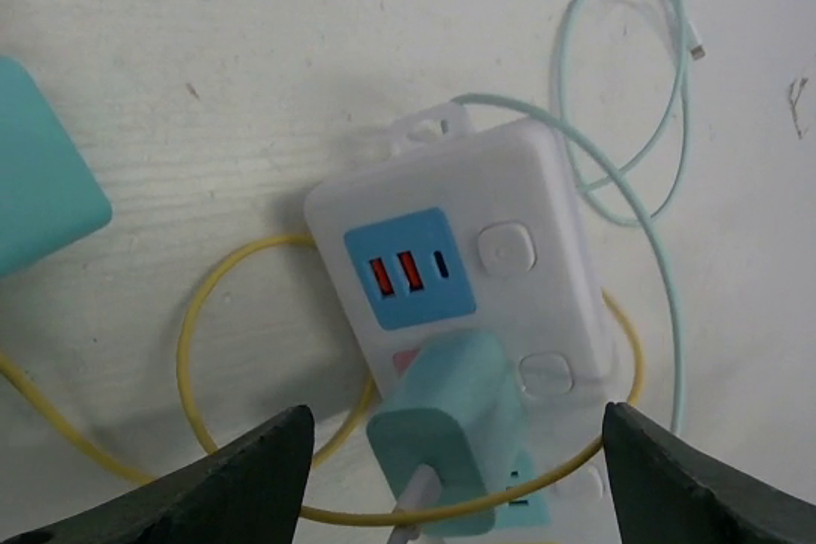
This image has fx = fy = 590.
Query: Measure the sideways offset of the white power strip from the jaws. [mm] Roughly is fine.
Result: left by 2 mm
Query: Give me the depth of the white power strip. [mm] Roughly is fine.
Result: 162 mm
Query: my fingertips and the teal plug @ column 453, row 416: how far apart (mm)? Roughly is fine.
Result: 8 mm
